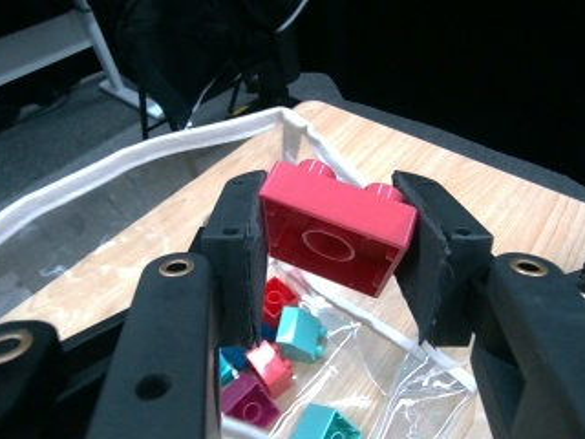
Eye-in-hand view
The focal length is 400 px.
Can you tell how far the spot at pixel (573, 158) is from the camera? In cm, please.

98 cm

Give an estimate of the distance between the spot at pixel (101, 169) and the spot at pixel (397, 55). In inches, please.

46 in

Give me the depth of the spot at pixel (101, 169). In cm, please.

19 cm

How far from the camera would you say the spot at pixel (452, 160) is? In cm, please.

47 cm

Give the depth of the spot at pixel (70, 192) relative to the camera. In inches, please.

7 in

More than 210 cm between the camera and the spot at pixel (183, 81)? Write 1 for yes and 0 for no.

0

